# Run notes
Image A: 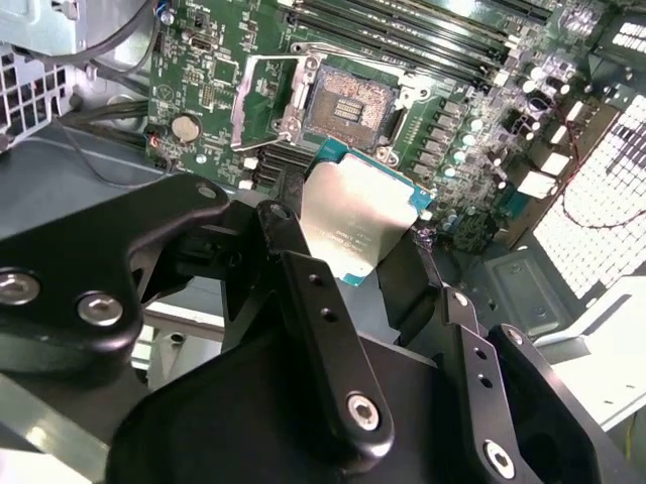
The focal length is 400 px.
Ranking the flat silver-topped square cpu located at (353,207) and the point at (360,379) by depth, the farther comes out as the flat silver-topped square cpu located at (353,207).
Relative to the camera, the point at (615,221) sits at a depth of 23.8 cm.
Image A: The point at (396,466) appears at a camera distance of 6.5 cm.
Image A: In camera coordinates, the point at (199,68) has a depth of 28.1 cm.
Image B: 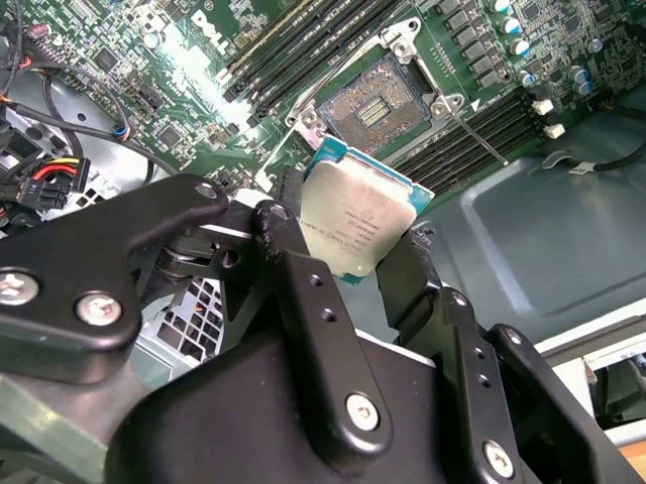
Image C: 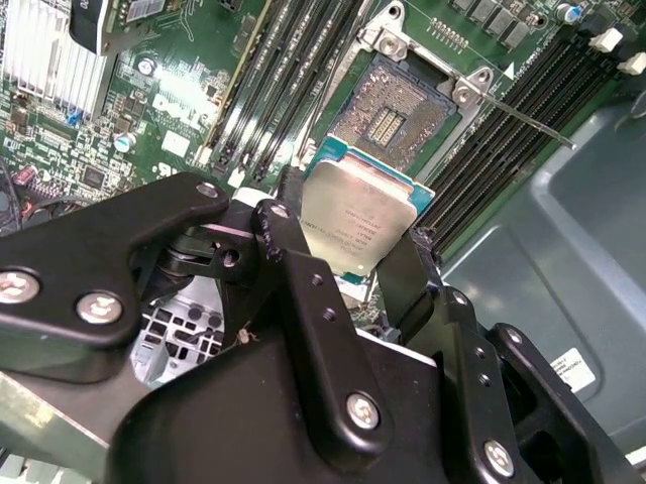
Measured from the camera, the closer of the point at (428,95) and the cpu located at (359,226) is the cpu located at (359,226).
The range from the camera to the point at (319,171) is 13.6 cm.
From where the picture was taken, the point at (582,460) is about 8.2 cm away.
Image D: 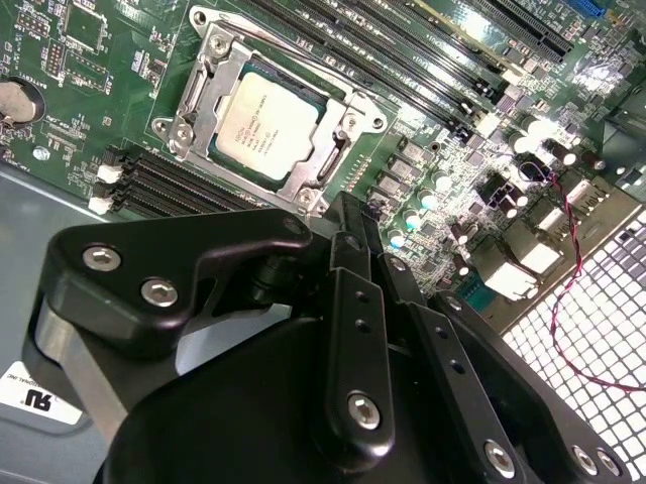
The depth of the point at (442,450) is 7.0 cm.
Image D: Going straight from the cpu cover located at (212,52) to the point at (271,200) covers 7.9 cm.
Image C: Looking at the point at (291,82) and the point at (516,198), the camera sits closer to the point at (291,82).
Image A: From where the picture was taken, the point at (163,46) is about 27.2 cm away.
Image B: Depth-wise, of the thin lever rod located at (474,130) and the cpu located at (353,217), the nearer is the cpu.
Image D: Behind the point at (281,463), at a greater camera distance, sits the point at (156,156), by 15.3 cm.
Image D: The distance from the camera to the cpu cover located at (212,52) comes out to 17.8 cm.
